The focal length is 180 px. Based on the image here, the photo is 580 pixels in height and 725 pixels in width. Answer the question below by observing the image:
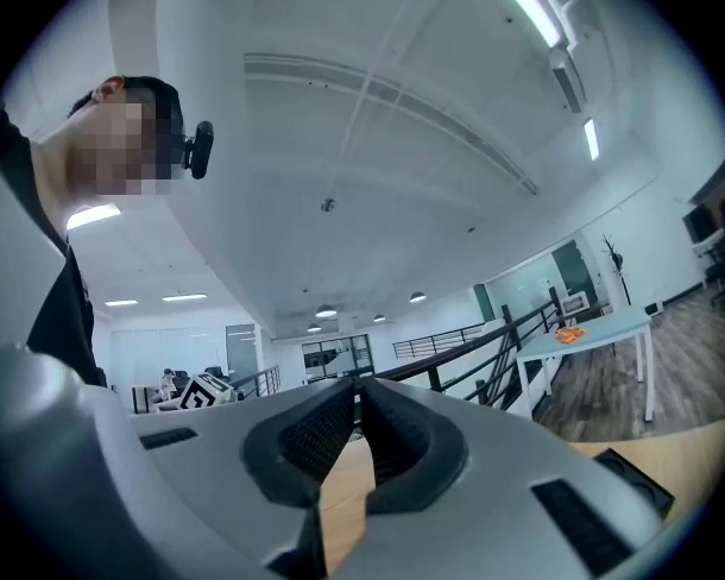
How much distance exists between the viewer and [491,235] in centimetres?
441.0

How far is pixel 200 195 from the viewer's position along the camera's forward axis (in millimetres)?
881

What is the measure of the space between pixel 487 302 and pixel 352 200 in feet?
18.586

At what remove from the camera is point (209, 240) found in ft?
3.994

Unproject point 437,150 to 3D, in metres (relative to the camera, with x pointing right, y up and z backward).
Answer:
(1.142, 2.093, -2.188)

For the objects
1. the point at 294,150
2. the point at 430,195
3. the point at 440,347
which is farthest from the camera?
the point at 440,347

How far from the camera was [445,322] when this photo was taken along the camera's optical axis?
6.436 metres

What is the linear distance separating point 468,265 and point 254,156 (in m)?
6.198

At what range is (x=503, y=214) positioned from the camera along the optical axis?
3.847 meters

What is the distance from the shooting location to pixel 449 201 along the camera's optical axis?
3.285m

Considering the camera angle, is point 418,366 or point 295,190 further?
point 295,190

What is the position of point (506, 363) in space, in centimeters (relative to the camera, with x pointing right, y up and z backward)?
(341.4, -172.3, -342.7)

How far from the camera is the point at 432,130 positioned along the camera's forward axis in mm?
1869

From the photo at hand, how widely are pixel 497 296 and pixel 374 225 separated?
516.4 cm

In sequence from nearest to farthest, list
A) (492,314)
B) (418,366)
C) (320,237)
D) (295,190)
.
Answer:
(418,366) < (295,190) < (320,237) < (492,314)

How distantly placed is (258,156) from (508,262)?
20.905 ft

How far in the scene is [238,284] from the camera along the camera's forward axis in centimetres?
205.0

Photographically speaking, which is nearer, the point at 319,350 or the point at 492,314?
the point at 492,314

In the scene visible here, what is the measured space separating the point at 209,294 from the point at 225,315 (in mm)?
871

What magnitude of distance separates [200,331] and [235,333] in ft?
3.657

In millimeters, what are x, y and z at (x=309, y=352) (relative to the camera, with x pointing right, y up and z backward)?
(-2346, -2785, -7576)

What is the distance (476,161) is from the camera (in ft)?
7.832

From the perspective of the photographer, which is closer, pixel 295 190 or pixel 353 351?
pixel 295 190
